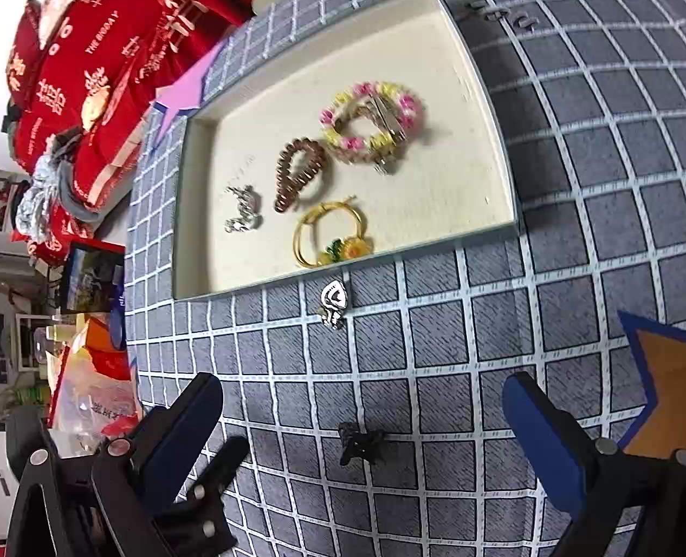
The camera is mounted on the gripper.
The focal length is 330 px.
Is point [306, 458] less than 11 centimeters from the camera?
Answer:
no
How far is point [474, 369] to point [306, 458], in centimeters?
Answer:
15.1 centimeters
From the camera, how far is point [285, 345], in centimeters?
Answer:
25.4 centimeters
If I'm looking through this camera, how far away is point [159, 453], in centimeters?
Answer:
6.7 centimeters
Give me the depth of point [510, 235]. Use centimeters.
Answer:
16.5 centimeters
